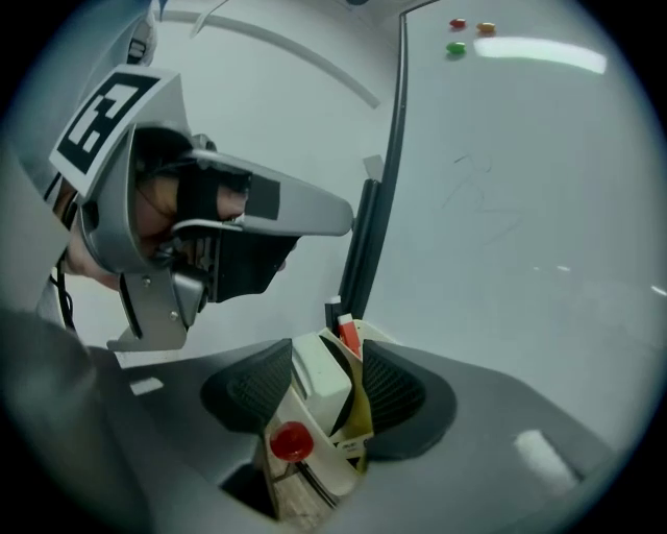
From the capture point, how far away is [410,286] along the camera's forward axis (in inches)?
5.61

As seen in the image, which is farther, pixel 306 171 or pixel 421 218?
pixel 306 171

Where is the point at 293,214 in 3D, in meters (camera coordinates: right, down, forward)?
(-0.025, -0.032, 0.097)

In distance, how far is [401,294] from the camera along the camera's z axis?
148mm

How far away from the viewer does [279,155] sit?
2.081 ft

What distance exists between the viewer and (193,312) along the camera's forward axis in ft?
0.270

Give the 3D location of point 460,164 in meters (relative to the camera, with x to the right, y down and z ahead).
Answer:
(0.116, -0.091, 0.105)

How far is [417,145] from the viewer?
0.135 m

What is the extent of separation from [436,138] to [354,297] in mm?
199

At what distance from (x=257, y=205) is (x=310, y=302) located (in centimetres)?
88.0

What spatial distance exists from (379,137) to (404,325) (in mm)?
1141

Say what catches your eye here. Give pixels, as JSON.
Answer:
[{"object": "box", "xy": [325, 474]}, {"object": "eraser", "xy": [319, 377]}]

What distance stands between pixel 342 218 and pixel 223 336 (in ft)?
2.896

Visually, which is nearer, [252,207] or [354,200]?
[252,207]

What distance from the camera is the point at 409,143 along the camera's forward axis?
142 mm

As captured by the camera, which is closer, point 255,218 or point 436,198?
point 255,218

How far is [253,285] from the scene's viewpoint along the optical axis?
13.0cm

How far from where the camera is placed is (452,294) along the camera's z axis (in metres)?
0.112
